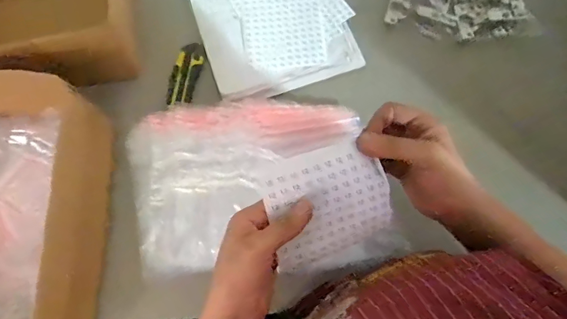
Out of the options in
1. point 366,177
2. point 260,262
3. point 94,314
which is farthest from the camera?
point 94,314

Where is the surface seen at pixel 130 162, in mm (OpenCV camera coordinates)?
(-214, 4, 585)

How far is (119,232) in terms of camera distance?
577 mm

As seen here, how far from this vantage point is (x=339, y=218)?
41.1cm

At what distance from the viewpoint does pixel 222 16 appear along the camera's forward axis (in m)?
0.668

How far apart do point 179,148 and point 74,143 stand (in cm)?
13.4

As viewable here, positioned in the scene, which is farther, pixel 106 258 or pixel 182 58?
pixel 182 58

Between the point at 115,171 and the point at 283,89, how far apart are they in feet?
0.904

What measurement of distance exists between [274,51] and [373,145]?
30.5 cm

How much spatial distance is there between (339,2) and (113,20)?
1.133ft

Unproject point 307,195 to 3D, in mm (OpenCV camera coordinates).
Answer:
(23, 34, 395)

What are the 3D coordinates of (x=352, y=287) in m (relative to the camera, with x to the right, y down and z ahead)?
(0.066, 0.123, 0.404)

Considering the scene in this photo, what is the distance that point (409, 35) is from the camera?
2.371 ft

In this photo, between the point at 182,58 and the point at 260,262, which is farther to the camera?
the point at 182,58

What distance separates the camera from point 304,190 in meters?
0.395

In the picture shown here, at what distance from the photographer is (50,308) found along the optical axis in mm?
502

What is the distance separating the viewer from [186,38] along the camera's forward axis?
2.141ft

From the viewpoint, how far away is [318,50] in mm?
654

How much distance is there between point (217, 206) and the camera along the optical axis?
59.2 cm

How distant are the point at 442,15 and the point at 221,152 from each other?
1.389 ft

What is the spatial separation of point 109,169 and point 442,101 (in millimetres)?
528

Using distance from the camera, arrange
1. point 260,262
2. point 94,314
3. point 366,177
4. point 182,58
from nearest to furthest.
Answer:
point 260,262
point 366,177
point 94,314
point 182,58

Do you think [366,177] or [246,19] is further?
[246,19]
